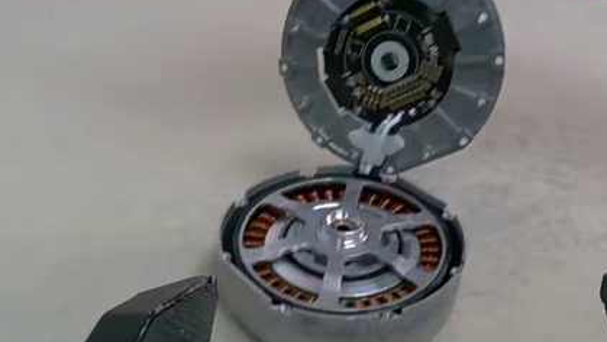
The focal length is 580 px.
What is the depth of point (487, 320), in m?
0.23
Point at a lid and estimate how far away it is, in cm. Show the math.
Location: (393, 60)
Endpoints: (293, 105), (492, 5)
Apparent size = sqrt((492 - 293)**2 + (105 - 5)**2) = 223 px
Real size ~ 9.0 cm
Distance = focal length * real size / apparent size = 580 * 9.0 / 223 = 23.4 cm
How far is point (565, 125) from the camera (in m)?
0.37
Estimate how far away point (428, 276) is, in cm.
20.7
